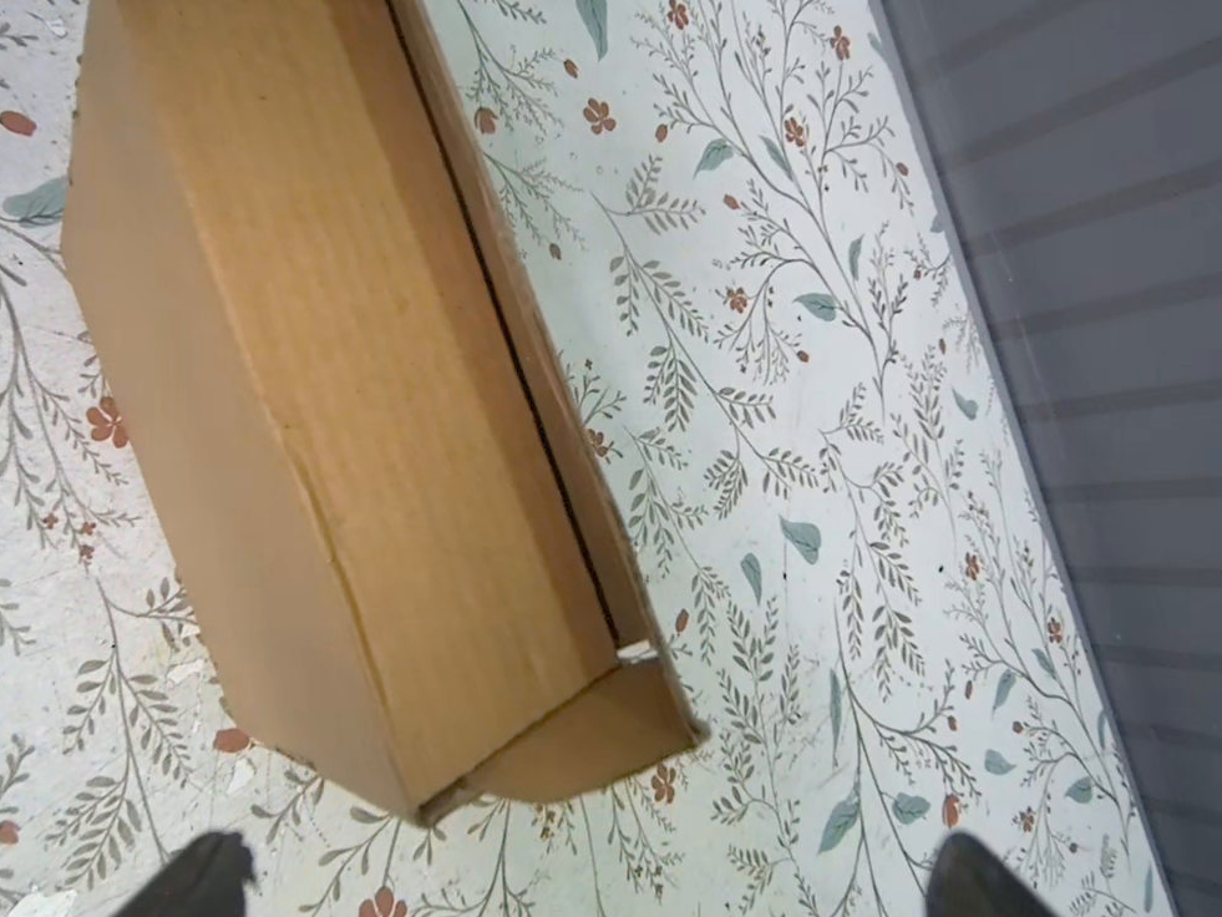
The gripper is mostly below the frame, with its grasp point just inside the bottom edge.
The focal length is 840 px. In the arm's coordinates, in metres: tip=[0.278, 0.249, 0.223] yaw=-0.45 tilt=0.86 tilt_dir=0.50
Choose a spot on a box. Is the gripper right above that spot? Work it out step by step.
Box: at (304, 290)
Spot straight below the gripper: (236, 707)
Gap right in the picture ≈ -0.018 m (measured parallel to the ground, though from here the point appears right of the landing spot)
Gap up in the picture ≈ 0.077 m
Picture right, in the arm's axes = (cos(yaw), sin(yaw)) = (cos(-0.45), sin(-0.45)) = (0.900, -0.435)
Picture up, in the arm's axes = (-sin(yaw), cos(yaw)) = (0.435, 0.900)
Move = gap right × picture right + gap up × picture up = -0.018 × (0.900, -0.435) + 0.077 × (0.435, 0.900) = (0.017, 0.077) m
Target = tip + move = (0.278, 0.249) + (0.017, 0.077) = (0.295, 0.326) m
Distance to move = √(0.017² + 0.077²) = 0.079 m
Lined up (within 0.02 m)? 0.079 ≥ 0.02, so no
